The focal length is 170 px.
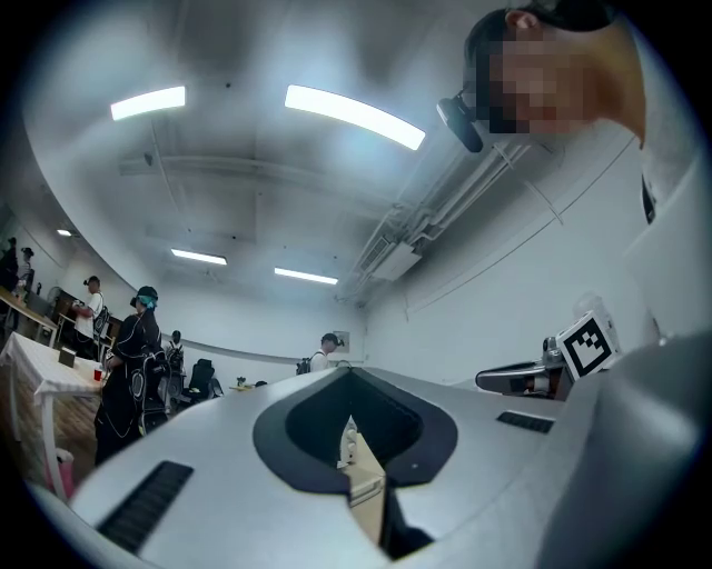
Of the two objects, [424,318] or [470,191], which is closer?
[470,191]

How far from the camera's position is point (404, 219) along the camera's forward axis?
2.511 m

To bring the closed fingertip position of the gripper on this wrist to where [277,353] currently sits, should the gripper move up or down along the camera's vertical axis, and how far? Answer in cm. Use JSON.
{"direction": "down", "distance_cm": 165.2}

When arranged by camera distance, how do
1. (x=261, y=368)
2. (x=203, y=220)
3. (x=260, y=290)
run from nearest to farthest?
(x=203, y=220), (x=261, y=368), (x=260, y=290)

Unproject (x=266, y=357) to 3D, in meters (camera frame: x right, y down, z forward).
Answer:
(-2.099, 1.771, 3.571)

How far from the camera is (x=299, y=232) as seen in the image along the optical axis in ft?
9.888

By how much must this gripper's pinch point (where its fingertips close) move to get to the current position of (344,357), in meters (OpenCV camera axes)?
(-0.261, 1.919, 4.150)

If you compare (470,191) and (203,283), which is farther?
(203,283)

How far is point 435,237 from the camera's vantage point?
217.6cm

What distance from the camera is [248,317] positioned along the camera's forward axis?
374.2cm

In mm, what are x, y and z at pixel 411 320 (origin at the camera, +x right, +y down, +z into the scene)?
(1074, 690, 3001)

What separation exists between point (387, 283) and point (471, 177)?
2905mm

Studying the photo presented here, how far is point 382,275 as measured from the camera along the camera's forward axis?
321.5 cm

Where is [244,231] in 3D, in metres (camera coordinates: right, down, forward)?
(-2.144, -1.028, 2.858)

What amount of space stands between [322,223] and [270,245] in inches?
48.27

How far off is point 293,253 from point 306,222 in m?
0.912

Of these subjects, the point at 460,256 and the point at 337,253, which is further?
the point at 337,253

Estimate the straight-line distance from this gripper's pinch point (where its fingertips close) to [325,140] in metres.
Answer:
2.488

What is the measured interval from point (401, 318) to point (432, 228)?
6.030ft

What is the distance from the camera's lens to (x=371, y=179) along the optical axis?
220.0cm

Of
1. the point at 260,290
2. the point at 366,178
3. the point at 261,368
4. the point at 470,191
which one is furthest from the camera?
the point at 260,290

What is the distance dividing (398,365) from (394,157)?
3.516 meters

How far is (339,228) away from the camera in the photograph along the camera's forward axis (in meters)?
2.973

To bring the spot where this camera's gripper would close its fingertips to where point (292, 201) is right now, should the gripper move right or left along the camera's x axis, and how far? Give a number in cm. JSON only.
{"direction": "left", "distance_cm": 100.1}

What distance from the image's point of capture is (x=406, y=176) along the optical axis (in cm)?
212.6

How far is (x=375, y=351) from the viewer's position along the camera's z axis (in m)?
3.968

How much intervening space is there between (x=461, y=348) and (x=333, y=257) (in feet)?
9.578
